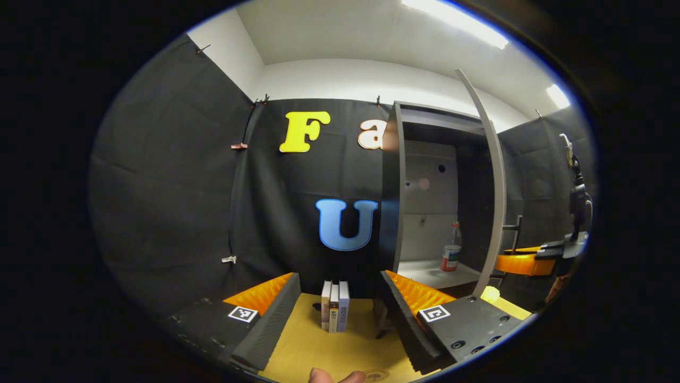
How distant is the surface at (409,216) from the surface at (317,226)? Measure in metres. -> Somewhere around 0.46 metres.
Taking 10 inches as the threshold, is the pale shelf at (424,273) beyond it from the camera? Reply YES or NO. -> YES.
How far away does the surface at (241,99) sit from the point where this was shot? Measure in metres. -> I'd say 0.77 metres.
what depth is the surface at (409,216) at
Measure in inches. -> That's 26 inches.
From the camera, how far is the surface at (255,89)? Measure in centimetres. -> Estimated at 102 centimetres.
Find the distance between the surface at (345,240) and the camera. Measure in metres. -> The depth is 0.84 metres.
